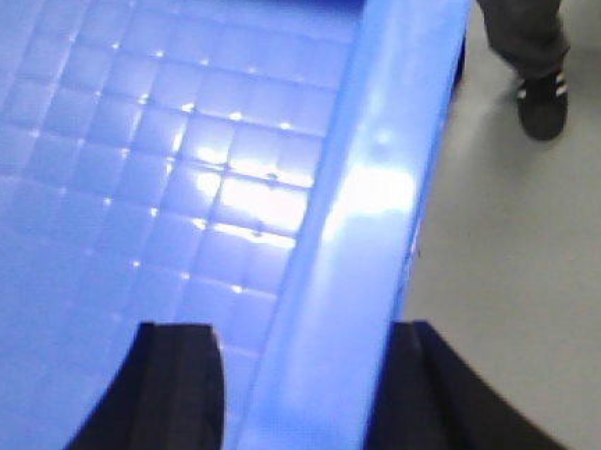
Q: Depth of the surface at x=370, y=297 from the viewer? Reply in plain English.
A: The camera sees the surface at x=370, y=297 at a depth of 132mm.
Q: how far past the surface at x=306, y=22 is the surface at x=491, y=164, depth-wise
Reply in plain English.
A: Relative to the surface at x=306, y=22, the surface at x=491, y=164 is further back by 939mm.
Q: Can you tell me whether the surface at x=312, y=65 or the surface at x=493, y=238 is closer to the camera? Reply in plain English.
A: In this photo, of the surface at x=312, y=65 and the surface at x=493, y=238, the one closer to the camera is the surface at x=312, y=65.
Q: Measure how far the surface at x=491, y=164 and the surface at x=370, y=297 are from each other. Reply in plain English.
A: Going straight from the surface at x=491, y=164 to the surface at x=370, y=297 covers 1149mm.
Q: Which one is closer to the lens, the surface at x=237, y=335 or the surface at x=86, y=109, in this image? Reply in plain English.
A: Weighing the surface at x=237, y=335 against the surface at x=86, y=109 for camera distance, the nearer is the surface at x=86, y=109.
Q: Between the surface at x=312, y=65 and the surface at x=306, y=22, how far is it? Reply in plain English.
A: Taking depth into account, the surface at x=306, y=22 and the surface at x=312, y=65 are 19mm apart.
